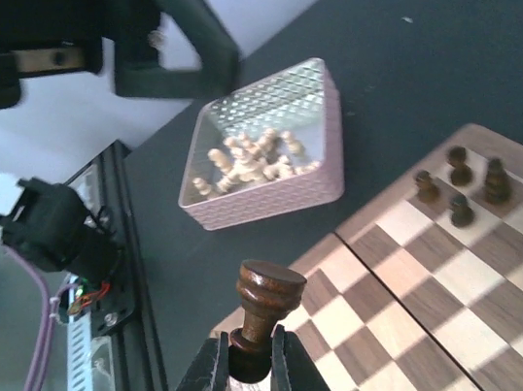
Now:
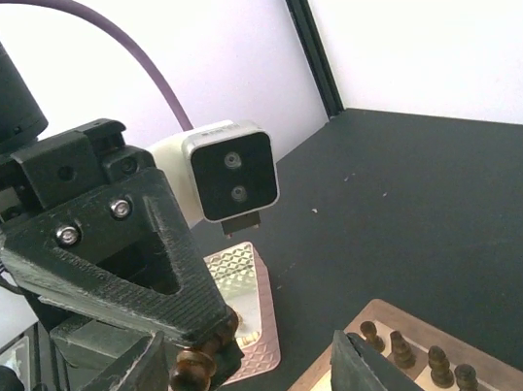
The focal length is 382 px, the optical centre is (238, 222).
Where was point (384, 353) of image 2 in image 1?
[471, 185]
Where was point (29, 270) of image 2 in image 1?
moved
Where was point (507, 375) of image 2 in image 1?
out of view
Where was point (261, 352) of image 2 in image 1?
[321, 181]
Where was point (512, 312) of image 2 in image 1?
out of view
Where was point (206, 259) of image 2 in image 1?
[266, 81]
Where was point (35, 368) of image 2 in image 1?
[102, 192]
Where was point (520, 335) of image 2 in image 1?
out of view
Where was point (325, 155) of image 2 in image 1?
out of view
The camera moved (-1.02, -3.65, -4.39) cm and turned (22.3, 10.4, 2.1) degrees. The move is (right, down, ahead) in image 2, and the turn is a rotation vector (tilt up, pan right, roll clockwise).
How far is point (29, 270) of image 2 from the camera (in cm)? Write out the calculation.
Match in image 1: it moved, so can't triangulate
Estimated depth ≈ 12.4 cm
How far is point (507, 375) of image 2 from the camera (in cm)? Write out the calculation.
Match in image 1: out of view, so can't triangulate
Estimated depth ≈ 28.4 cm
